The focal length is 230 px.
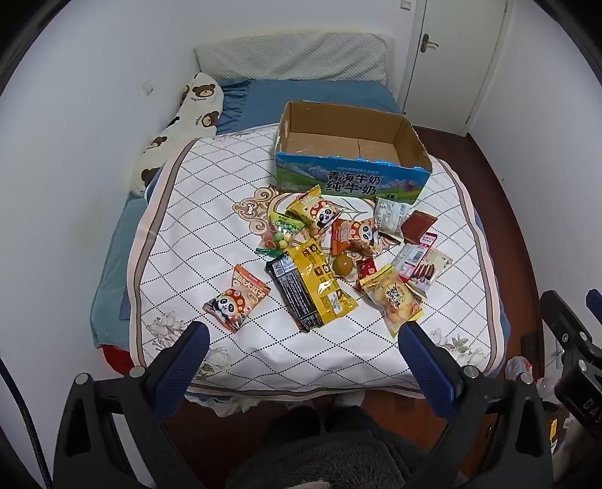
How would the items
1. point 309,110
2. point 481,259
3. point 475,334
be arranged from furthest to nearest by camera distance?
point 309,110 > point 481,259 > point 475,334

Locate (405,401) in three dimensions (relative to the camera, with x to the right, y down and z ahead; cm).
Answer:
(52.5, 74.1, 89.7)

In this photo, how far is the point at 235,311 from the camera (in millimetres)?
365

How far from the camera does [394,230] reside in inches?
16.70

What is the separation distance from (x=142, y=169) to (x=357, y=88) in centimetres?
145.8

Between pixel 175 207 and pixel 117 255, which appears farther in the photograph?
pixel 117 255

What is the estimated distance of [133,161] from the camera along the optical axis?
888 millimetres

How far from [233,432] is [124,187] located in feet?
4.271

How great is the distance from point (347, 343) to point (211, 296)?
0.237 meters

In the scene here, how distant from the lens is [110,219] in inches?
30.92

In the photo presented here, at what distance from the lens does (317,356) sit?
0.331 meters

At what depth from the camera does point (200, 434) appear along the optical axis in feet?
2.672

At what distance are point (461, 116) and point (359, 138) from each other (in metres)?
1.988

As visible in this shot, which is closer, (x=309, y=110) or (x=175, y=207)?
(x=175, y=207)

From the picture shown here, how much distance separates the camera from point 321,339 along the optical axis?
0.343m

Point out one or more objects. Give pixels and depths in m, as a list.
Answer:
- black packet (293, 297): 0.362 m
- small panda-print packet (237, 302): 0.370 m
- bed (180, 233): 0.404 m
- long yellow packet (321, 282): 0.371 m
- white diamond-patterned quilt (210, 210): 0.425 m
- open cardboard milk box (350, 154): 0.534 m

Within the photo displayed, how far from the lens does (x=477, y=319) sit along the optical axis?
13.28 inches

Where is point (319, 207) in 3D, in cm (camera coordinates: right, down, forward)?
(3.3, -8.2, 41.3)
